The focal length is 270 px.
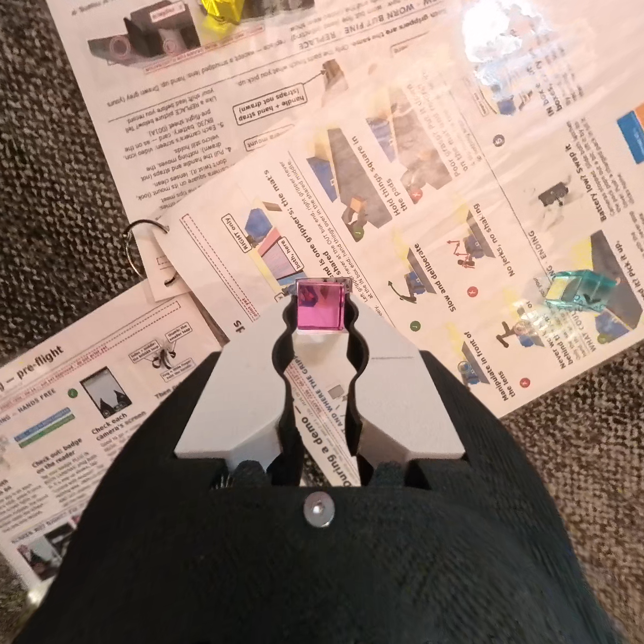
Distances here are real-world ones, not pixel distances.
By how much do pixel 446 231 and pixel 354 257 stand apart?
0.07 meters

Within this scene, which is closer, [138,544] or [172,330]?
[138,544]

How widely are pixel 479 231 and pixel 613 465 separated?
0.756 ft

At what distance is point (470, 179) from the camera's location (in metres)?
0.20

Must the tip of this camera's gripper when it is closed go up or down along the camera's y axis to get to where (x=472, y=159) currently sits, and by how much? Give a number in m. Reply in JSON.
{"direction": "up", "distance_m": 0.108}

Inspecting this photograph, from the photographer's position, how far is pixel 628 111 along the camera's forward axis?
0.20 metres

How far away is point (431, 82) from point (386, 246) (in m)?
0.12

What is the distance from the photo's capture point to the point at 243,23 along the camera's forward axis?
0.638 feet

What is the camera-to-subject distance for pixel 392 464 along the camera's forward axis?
6.0 cm

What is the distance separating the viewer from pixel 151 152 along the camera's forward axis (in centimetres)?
20.7

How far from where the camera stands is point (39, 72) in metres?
0.20

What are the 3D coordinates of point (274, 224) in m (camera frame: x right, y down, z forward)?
(-0.037, -0.076, 0.209)

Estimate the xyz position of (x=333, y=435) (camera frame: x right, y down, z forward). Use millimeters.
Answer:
(10, 97, 232)

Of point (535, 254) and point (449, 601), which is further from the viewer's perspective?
point (535, 254)

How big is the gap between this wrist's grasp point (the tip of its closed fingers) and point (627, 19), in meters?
0.29

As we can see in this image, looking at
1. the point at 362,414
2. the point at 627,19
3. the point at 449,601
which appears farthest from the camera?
the point at 627,19

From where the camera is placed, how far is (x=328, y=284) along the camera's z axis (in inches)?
5.45

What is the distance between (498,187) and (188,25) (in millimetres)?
256

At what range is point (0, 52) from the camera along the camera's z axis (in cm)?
20.0

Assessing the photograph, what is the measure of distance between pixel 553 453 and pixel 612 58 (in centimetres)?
30.2

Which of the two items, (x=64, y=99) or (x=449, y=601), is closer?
(x=449, y=601)

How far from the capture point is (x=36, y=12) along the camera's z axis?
19.6 cm

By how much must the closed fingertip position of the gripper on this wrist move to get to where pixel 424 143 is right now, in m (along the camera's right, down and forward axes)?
(0.077, -0.120, 0.049)

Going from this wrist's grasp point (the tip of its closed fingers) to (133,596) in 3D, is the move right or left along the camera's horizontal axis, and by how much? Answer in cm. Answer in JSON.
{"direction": "left", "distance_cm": 2.8}

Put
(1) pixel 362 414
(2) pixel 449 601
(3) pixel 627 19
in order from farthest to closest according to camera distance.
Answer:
1. (3) pixel 627 19
2. (1) pixel 362 414
3. (2) pixel 449 601

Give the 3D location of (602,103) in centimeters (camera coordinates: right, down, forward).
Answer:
(20.4, -15.8, 19.6)

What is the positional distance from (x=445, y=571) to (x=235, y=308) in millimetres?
201
